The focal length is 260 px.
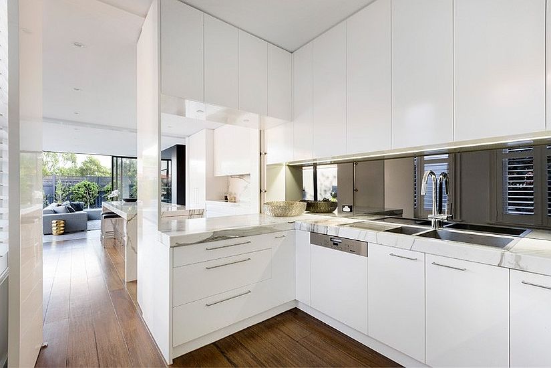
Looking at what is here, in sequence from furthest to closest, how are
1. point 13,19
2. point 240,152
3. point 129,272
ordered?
point 240,152 > point 129,272 > point 13,19

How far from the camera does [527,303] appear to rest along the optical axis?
118 cm

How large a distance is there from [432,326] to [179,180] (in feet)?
23.0

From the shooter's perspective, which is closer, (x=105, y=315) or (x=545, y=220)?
(x=545, y=220)

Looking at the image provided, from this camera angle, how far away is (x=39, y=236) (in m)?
1.75

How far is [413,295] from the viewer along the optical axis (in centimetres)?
157

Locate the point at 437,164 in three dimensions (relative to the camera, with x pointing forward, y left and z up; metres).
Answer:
(2.03, -1.27, 0.15)

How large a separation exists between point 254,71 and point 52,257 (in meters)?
4.53

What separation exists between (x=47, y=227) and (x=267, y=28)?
277 inches

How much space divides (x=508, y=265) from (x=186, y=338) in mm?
1893

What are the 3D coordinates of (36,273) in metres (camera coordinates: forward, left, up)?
(1.64, 1.51, -0.57)

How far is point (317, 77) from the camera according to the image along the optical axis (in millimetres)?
2574

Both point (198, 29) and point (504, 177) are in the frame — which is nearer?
point (504, 177)

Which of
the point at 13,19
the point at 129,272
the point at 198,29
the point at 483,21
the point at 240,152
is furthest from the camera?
the point at 240,152

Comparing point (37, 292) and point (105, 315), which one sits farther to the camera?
point (105, 315)

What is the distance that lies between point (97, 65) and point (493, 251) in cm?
401

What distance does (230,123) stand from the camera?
292 cm

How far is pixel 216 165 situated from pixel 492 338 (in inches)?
203

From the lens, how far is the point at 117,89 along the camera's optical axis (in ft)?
12.3

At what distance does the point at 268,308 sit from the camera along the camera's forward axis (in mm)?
2184

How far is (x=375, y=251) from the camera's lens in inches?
69.5

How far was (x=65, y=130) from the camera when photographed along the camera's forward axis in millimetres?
5848

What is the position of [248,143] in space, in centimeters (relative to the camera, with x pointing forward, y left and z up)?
(481, 51, 75)
